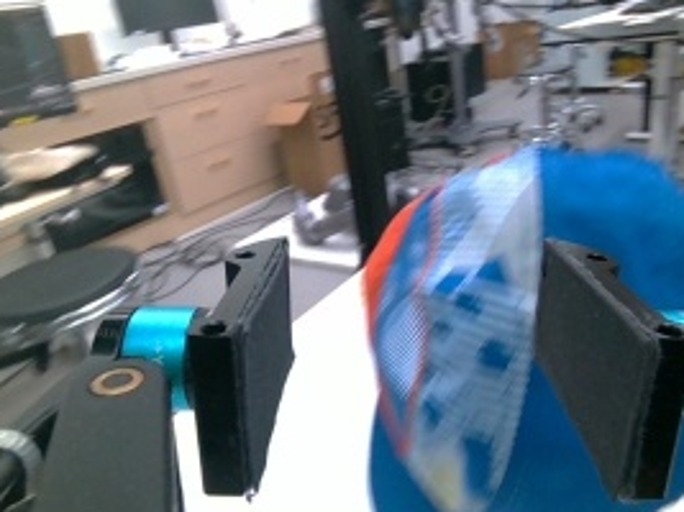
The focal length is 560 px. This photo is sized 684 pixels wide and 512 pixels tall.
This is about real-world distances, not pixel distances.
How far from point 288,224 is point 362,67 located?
58.96 inches

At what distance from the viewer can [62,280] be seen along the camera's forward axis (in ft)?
3.628

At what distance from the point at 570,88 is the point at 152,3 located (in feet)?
8.263

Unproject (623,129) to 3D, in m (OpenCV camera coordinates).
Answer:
(1.732, -0.779, 3.341)

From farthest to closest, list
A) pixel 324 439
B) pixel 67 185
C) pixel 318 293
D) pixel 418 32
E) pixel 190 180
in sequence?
pixel 418 32, pixel 190 180, pixel 318 293, pixel 67 185, pixel 324 439

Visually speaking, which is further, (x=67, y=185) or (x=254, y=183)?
(x=254, y=183)

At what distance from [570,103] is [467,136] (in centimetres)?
67.1

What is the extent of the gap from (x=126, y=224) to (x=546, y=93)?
2487 mm

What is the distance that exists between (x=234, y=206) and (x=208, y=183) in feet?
0.689

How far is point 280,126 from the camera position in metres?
3.048

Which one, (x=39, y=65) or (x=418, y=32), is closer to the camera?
(x=39, y=65)

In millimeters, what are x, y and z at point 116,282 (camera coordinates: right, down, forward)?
(-429, 51, 1076)

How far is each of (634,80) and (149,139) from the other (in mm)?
3804

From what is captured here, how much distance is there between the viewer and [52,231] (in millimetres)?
2542

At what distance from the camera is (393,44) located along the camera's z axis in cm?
374.1

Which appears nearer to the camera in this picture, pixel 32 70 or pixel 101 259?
pixel 101 259

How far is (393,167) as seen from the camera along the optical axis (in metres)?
3.430

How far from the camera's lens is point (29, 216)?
1384 millimetres

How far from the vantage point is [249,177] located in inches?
126.21

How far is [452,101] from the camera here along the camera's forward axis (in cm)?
370.5

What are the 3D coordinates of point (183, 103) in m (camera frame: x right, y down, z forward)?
(-0.803, -0.774, 2.849)

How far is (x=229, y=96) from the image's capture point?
9.976 ft

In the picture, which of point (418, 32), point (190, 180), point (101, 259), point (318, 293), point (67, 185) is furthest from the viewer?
point (418, 32)
